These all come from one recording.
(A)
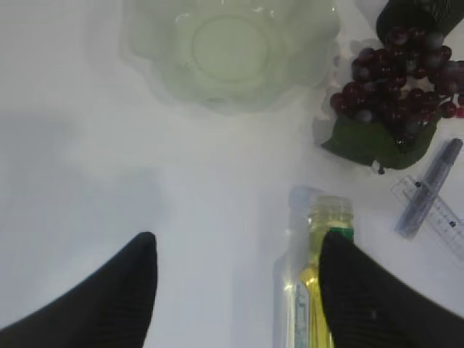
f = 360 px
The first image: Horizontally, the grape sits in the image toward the right.
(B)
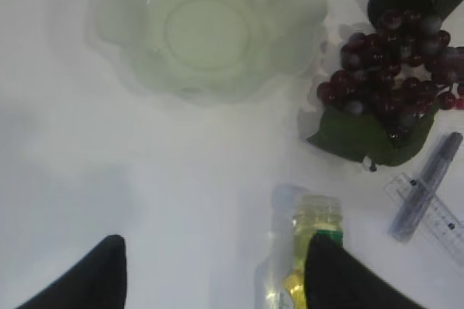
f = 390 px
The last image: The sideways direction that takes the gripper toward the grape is right.
